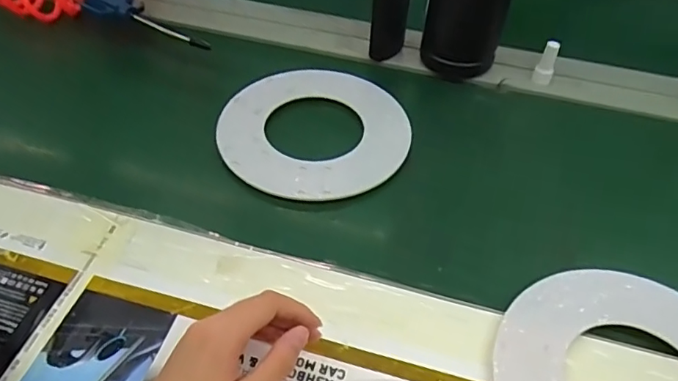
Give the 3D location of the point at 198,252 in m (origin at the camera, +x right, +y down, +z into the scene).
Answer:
(-0.116, 0.051, 0.444)

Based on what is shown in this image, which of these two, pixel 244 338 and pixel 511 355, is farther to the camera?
pixel 511 355

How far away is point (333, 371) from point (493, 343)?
11.8cm

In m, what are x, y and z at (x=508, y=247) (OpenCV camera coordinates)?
(0.157, 0.053, 0.498)

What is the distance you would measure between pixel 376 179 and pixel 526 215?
0.16 meters

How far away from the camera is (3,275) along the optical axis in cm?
42.5

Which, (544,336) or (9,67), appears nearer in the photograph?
(544,336)

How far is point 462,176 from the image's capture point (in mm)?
527

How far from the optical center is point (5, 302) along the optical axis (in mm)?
407

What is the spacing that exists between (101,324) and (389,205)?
0.26 m

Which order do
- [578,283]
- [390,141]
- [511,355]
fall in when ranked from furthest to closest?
[390,141]
[578,283]
[511,355]

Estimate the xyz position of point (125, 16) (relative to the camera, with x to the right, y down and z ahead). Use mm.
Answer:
(-245, -199, 614)

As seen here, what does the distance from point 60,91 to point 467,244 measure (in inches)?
23.09

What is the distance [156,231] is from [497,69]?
423 millimetres

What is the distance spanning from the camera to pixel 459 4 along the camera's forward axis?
574 mm

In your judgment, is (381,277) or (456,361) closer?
(456,361)

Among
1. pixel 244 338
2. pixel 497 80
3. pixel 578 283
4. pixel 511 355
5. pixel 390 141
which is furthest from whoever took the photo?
pixel 497 80

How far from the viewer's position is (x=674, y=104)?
61.0cm

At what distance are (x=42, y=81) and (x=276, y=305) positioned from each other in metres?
0.57

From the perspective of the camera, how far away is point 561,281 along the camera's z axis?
420 mm

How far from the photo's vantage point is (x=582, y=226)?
0.55 meters

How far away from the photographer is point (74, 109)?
743 mm

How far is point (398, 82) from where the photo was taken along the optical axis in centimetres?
61.9
